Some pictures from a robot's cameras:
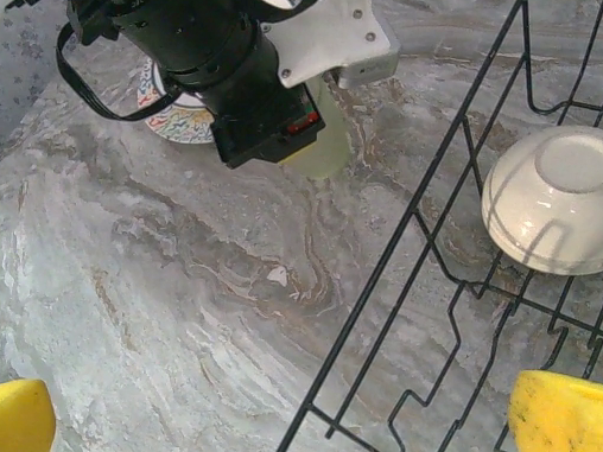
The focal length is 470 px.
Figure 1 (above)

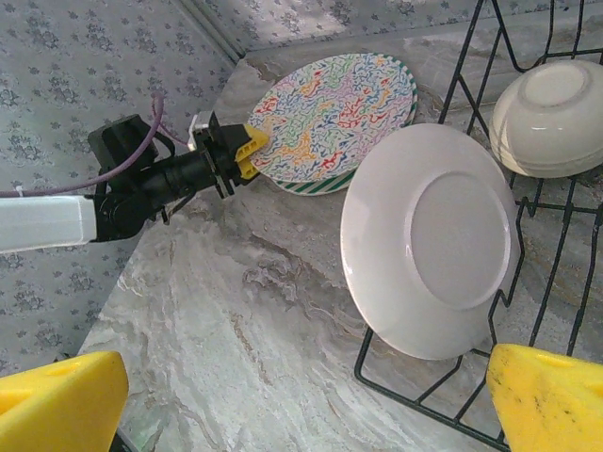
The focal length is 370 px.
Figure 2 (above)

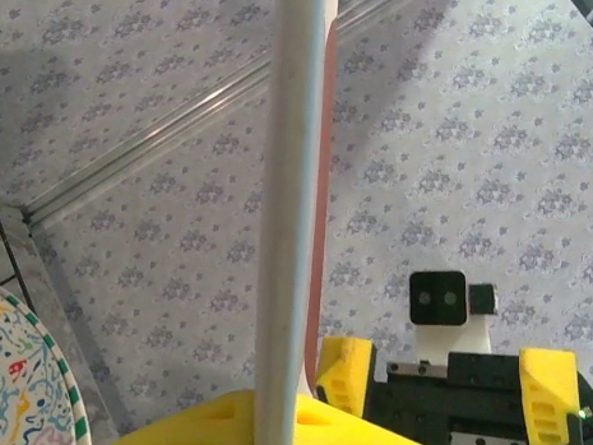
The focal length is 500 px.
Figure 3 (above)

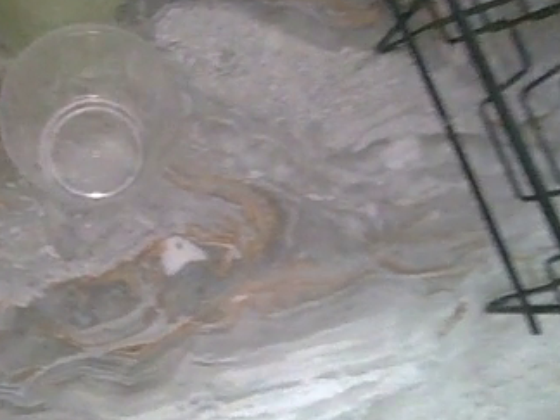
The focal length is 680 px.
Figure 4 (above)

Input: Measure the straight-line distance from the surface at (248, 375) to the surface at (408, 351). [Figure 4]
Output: 3.4 inches.
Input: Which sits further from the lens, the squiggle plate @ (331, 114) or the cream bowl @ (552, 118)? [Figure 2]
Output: The squiggle plate.
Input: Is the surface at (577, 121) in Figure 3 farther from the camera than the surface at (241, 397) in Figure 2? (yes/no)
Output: Yes.
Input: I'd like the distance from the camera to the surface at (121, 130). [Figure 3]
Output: 31.9 inches.
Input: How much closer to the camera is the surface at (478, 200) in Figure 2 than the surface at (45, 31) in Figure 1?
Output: 17.1 inches.
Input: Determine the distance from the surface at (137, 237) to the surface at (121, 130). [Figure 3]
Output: 7.3 inches.
